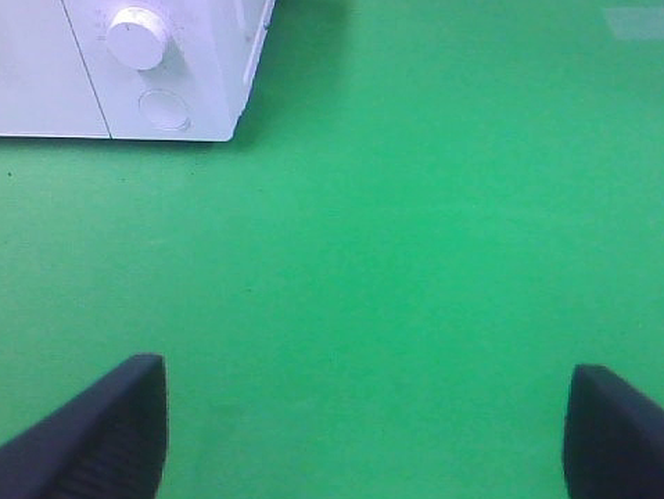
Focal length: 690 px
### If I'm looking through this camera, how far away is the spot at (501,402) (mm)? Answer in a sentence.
In this image, the depth of the spot at (501,402) is roughly 374 millimeters.

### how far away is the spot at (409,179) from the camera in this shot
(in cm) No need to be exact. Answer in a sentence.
Relative to the camera, the spot at (409,179) sits at a depth of 50 centimeters.

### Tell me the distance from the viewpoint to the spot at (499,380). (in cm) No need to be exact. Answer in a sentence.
From the viewpoint of this photo, the spot at (499,380) is 38 centimeters away.

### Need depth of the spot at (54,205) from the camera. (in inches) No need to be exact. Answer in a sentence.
The spot at (54,205) has a depth from the camera of 20 inches.

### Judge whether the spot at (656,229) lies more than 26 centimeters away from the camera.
yep

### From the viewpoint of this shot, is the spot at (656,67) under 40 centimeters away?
nope

